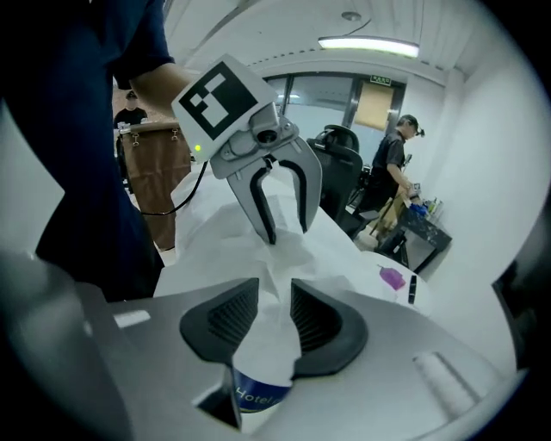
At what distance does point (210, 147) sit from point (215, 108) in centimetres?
3.5

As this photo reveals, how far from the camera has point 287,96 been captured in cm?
252.3

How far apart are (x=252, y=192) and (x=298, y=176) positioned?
0.054 meters

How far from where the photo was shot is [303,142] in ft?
0.408

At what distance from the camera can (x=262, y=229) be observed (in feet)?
0.500

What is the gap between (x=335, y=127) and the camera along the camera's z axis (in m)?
0.627

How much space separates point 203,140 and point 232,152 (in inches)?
1.23

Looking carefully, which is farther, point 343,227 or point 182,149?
point 343,227

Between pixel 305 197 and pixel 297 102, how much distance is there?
3555 millimetres

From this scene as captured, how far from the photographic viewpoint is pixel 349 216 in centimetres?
90.4

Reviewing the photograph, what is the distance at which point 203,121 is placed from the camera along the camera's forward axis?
8.7 centimetres

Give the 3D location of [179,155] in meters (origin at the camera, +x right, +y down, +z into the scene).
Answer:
(-0.594, -0.369, 0.645)

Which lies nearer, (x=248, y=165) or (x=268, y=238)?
(x=248, y=165)

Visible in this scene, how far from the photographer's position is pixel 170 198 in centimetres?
72.0

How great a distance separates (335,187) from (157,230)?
1.239m

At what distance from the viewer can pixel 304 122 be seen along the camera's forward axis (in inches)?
101.37

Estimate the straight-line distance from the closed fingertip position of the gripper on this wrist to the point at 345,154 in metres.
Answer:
0.693

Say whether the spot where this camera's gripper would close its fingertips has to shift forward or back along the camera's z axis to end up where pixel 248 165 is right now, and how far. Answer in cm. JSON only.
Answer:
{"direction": "forward", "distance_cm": 2.7}

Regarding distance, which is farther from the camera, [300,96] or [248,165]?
[300,96]

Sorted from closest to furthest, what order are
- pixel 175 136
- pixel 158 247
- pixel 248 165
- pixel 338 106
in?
1. pixel 248 165
2. pixel 175 136
3. pixel 158 247
4. pixel 338 106

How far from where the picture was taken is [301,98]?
7.770ft

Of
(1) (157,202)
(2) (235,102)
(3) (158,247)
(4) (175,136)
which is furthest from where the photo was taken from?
(3) (158,247)

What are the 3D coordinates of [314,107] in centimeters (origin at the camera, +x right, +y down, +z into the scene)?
(82.9, -236.2, 228.2)

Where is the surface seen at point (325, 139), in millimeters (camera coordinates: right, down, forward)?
(267, -424, 633)

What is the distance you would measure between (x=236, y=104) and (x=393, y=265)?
117.9 cm

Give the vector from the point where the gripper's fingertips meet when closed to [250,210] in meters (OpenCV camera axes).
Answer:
(-0.022, -0.059, 0.041)

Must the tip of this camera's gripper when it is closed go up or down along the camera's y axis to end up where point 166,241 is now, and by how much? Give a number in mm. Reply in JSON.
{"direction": "down", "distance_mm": 145}
